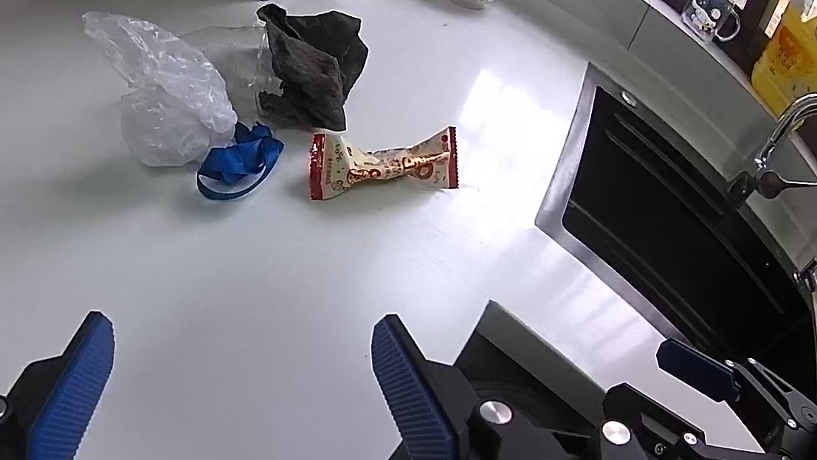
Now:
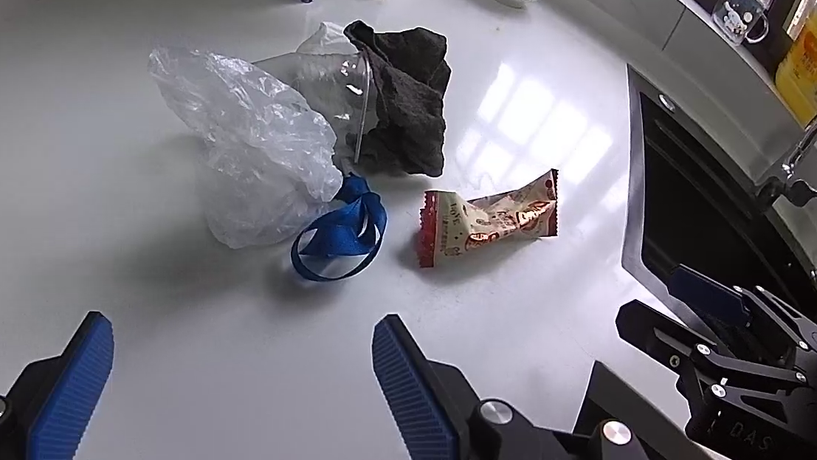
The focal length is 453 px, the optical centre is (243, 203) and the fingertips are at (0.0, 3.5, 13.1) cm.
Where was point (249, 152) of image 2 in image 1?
[155, 90]
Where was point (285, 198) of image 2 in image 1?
[186, 128]
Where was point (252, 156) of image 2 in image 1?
[157, 93]
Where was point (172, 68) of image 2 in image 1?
[99, 26]
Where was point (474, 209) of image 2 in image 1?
[367, 156]
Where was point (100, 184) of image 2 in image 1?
[61, 128]
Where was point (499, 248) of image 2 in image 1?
[392, 191]
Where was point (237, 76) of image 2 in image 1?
[140, 31]
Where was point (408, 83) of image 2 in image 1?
[305, 49]
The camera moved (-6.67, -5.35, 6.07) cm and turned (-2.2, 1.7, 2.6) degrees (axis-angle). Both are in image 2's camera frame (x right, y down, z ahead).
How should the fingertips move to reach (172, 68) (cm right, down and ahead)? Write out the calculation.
In image 1: (99, 26)
Lens distortion: too large to triangulate
Depth by eye ~ 16.2 cm
Right of the camera ~ -2.7 cm
Down from the camera ~ -5.0 cm
From the fingertips = (right, down, depth) - fingertips = (-2.7, -5.0, 16.2) - (0.0, 3.5, 13.1) = (-2.7, -8.5, 3.1) cm
Would the fingertips close on that exact spot? no
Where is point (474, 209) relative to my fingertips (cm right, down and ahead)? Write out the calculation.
In image 1: (367, 156)
Lens distortion: too large to triangulate
Depth by eye ~ 25.4 cm
Right of the camera ~ 14.2 cm
Down from the camera ~ 0.4 cm
From the fingertips = (right, down, depth) - fingertips = (14.2, 0.4, 25.4) - (0.0, 3.5, 13.1) = (14.2, -3.1, 12.3) cm
Would the fingertips close on that exact spot? no
